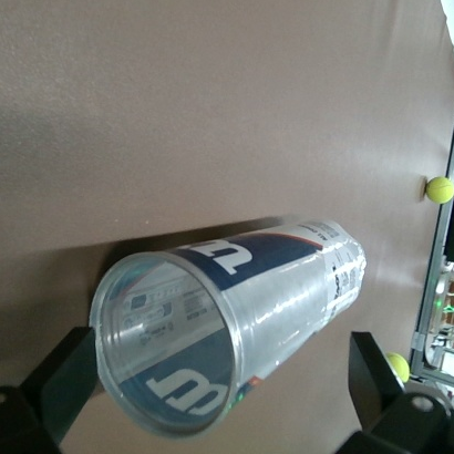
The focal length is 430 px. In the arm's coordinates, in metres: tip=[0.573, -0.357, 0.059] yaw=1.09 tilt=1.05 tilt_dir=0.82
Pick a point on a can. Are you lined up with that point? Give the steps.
Can: pixel (270, 276)
Going straight down, the gripper lands at: (116, 312)
Error right in the image ≈ 0.053 m
Error up in the image ≈ 0.007 m
Image right, in the arm's axes = (cos(yaw), sin(yaw)) = (cos(1.09), sin(1.09)) = (0.462, 0.887)
Image up, in the arm's axes = (-sin(yaw), cos(yaw)) = (-0.887, 0.462)
Move = error right * image right + error up * image up = 0.053 * (0.462, 0.887) + 0.007 * (-0.887, 0.462) = (0.018, 0.050) m
Goal = tip + move = (0.573, -0.357) + (0.018, 0.050) = (0.591, -0.307) m
Distance to move = sqrt(0.018^2 + 0.050^2) = 0.053 m
Lined up (within 0.02 m)? 0.053 >= 0.02, so no
